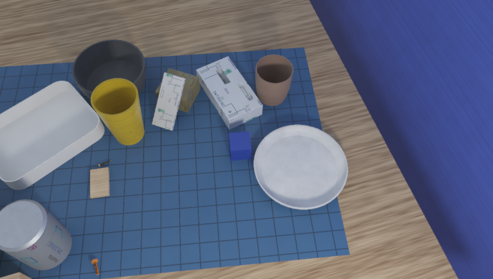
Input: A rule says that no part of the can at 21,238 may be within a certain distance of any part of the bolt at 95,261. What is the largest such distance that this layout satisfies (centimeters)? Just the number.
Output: 4
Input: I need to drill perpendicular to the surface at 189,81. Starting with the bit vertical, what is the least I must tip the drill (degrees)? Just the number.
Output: 0
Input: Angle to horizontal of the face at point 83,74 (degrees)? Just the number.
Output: 76
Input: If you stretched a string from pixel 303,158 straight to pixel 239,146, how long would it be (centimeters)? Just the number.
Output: 12
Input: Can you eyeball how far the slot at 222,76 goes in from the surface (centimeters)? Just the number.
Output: 2
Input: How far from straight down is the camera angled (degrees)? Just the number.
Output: 30
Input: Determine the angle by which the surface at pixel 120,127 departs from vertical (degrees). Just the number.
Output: 6
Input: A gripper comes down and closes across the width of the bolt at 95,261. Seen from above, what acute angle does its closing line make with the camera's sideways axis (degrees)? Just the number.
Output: 25
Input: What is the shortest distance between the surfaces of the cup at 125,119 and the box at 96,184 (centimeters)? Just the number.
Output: 5
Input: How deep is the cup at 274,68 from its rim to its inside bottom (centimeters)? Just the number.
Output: 7
